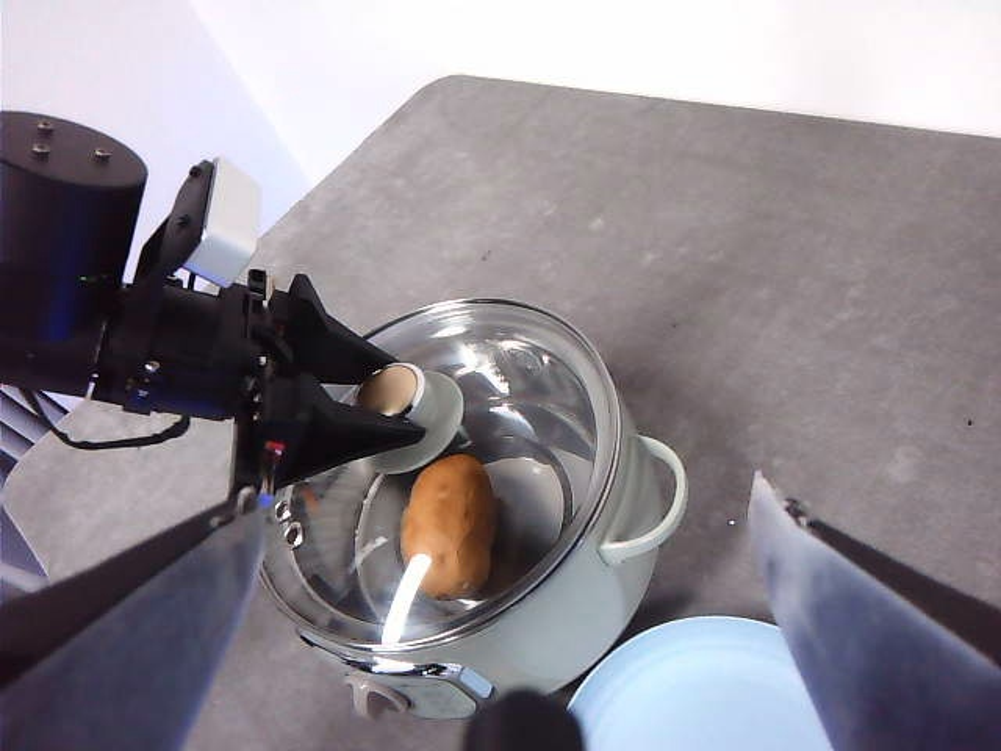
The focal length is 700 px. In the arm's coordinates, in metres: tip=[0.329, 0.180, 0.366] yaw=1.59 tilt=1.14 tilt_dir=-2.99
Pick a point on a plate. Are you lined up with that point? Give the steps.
Plate: at (710, 681)
Where the gripper would land if it went straight down: below the image
Gap right in the image ~ 0.030 m
Gap up in the image ~ 0.081 m
Image right, in the arm's axes = (cos(yaw), sin(yaw)) = (cos(1.59), sin(1.59)) = (-0.019, 1.000)
Image up, in the arm's axes = (-sin(yaw), cos(yaw)) = (-1.000, -0.019)
Move = gap right * image right + gap up * image up = 0.030 * (-0.019, 1.000) + 0.081 * (-1.000, -0.019) = (-0.082, 0.028) m
New position = tip + move = (0.329, 0.180) + (-0.082, 0.028) = (0.247, 0.208) m
Distance to move = sqrt((-0.082)**2 + 0.028**2) = 0.087 m
Lined up (within 0.02 m)? 0.087 >= 0.02, so no
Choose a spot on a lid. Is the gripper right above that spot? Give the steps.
Lid: at (540, 406)
Where the gripper would land if it went straight down: below the image
Gap right in the image ~ -0.054 m
Gap up in the image ~ 0.255 m
Image right, in the arm's axes = (cos(yaw), sin(yaw)) = (cos(1.59), sin(1.59)) = (-0.019, 1.000)
Image up, in the arm's axes = (-sin(yaw), cos(yaw)) = (-1.000, -0.019)
Move = gap right * image right + gap up * image up = -0.054 * (-0.019, 1.000) + 0.255 * (-1.000, -0.019) = (-0.254, -0.059) m
New position = tip + move = (0.329, 0.180) + (-0.254, -0.059) = (0.075, 0.121) m
Distance to move = sqrt((-0.254)**2 + (-0.059)**2) = 0.261 m
Lined up (within 0.02 m)? 0.261 >= 0.02, so no
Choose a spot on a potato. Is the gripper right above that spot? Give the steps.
Potato: at (449, 517)
Where the gripper would land if it went straight down: below the image
Gap right in the image ~ -0.108 m
Gap up in the image ~ 0.159 m
Image right, in the arm's axes = (cos(yaw), sin(yaw)) = (cos(1.59), sin(1.59)) = (-0.019, 1.000)
Image up, in the arm's axes = (-sin(yaw), cos(yaw)) = (-1.000, -0.019)
Move = gap right * image right + gap up * image up = -0.108 * (-0.019, 1.000) + 0.159 * (-1.000, -0.019) = (-0.157, -0.111) m
New position = tip + move = (0.329, 0.180) + (-0.157, -0.111) = (0.172, 0.069) m
Distance to move = sqrt((-0.157)**2 + (-0.111)**2) = 0.192 m
Lined up (within 0.02 m)? 0.192 >= 0.02, so no
